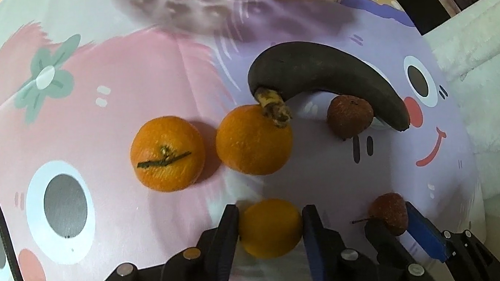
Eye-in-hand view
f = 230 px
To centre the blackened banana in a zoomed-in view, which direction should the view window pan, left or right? right
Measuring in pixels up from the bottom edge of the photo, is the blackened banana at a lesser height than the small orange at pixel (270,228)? no
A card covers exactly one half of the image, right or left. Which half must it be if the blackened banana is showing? left
